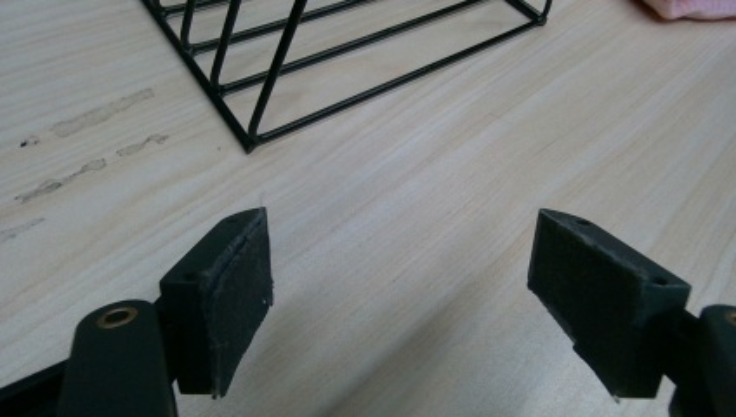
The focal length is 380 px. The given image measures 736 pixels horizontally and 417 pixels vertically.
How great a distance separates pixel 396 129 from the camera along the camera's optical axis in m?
0.169

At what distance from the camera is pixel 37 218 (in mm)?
128

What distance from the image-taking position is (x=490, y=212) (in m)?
0.152

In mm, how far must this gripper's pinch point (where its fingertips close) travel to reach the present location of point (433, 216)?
38

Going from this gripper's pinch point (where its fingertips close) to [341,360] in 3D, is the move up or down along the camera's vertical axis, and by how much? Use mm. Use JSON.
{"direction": "down", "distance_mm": 40}

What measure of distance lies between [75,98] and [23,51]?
1.55 inches

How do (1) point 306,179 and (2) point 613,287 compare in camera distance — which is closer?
(2) point 613,287

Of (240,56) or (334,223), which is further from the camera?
(240,56)

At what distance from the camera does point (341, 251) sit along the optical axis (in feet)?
0.446

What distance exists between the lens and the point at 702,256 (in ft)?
0.506

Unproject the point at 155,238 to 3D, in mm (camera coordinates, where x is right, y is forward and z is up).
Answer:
(-74, 130, -10)

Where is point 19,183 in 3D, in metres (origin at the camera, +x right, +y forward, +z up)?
(-0.124, 0.134, 0.009)

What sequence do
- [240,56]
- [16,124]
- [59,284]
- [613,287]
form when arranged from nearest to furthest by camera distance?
1. [613,287]
2. [59,284]
3. [16,124]
4. [240,56]

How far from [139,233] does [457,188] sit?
120 millimetres

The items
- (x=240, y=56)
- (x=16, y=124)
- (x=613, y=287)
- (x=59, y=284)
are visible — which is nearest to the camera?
(x=613, y=287)

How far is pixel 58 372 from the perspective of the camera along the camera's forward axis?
5.8 centimetres

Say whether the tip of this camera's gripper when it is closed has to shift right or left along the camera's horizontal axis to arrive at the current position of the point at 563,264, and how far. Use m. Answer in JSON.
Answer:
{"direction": "right", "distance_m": 0.035}

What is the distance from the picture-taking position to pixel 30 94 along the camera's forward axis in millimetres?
154

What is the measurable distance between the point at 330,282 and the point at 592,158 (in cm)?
13.5

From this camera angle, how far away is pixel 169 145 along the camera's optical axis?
0.491ft

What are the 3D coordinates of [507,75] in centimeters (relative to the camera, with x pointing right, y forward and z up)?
(7.4, 19.8, 7.0)

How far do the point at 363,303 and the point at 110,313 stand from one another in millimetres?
78

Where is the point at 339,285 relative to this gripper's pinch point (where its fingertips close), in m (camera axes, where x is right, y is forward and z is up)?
(-0.019, 0.016, -0.019)

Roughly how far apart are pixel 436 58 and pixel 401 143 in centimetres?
6.4

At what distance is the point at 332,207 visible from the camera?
144mm

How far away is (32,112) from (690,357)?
21.7 centimetres
